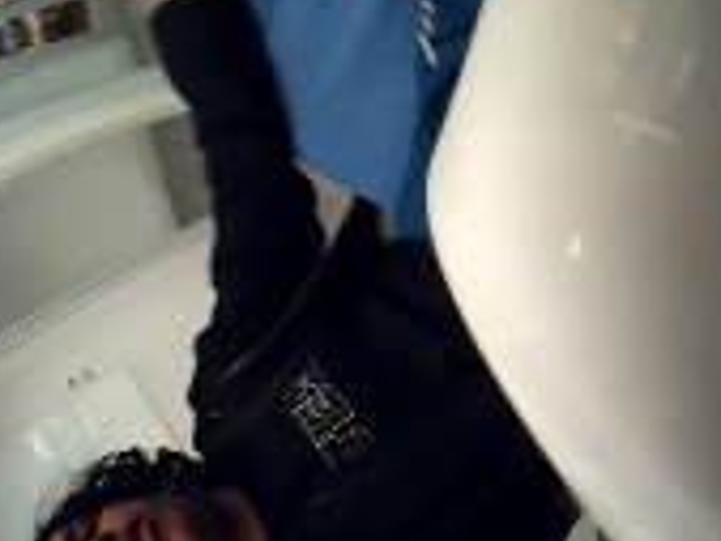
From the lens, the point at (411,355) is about 34.3 centimeters away.
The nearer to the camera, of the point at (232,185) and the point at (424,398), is the point at (424,398).
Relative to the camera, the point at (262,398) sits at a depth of 36.0 centimeters.
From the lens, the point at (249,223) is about 38.6 centimeters away.
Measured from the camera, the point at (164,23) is 27.0 centimeters away.
